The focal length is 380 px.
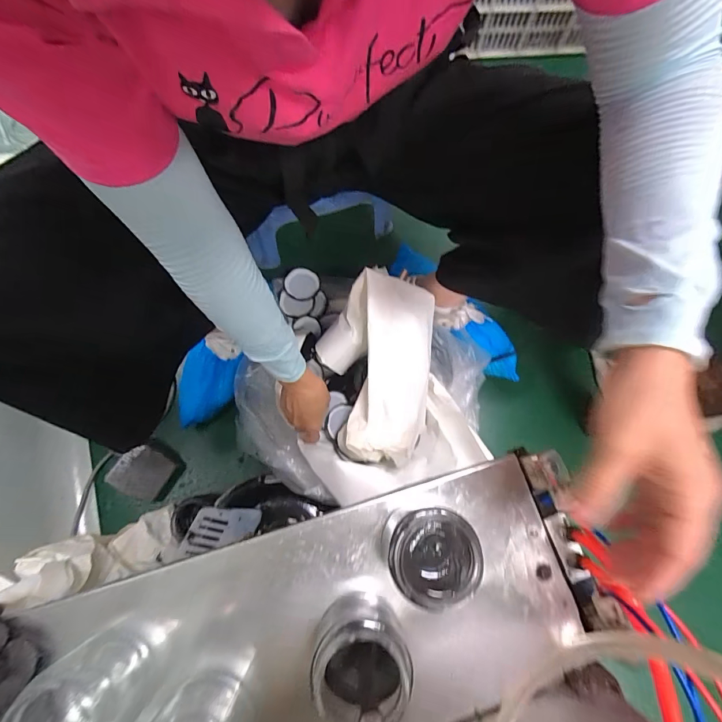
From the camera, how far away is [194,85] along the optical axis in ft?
0.74

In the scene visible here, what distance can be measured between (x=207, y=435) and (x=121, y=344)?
0.988ft

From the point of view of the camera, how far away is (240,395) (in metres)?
0.59

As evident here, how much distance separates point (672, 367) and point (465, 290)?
13.86 inches

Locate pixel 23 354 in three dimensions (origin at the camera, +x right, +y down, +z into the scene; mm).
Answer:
(-263, -5, 298)

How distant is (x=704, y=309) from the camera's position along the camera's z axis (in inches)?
8.99

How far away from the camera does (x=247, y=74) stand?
0.23 m

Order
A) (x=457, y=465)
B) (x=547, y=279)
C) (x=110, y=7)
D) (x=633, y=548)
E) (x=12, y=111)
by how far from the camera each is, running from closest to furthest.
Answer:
(x=110, y=7) < (x=12, y=111) < (x=633, y=548) < (x=547, y=279) < (x=457, y=465)

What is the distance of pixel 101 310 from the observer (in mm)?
359

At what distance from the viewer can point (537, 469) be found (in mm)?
326

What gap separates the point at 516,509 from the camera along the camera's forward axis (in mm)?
332

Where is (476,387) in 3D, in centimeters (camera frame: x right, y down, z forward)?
(18.0, 4.1, 59.2)

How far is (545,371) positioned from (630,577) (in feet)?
1.63

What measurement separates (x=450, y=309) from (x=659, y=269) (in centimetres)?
38.1

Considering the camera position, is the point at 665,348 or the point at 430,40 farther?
the point at 430,40

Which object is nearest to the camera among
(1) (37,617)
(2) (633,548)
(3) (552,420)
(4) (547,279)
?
(2) (633,548)

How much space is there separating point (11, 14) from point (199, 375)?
0.49 meters

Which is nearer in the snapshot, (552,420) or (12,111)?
(12,111)

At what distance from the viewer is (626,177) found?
0.851 ft

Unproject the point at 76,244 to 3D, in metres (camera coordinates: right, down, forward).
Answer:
(-0.250, -0.102, 0.334)

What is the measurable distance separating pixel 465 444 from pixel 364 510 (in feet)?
0.89

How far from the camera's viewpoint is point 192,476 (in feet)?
2.04

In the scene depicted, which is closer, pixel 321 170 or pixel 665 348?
pixel 665 348
